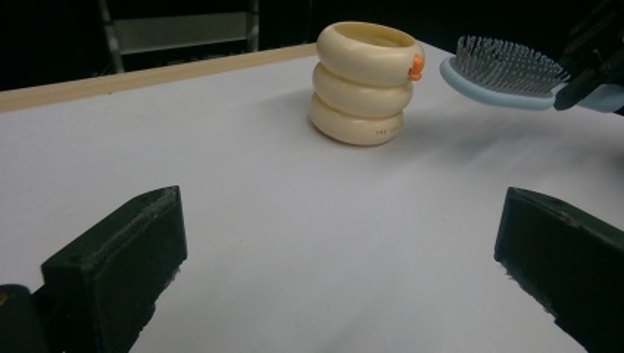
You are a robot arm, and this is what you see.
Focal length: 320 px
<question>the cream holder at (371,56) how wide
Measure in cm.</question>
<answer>9.7</answer>
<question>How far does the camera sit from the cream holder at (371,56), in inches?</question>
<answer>10.7</answer>
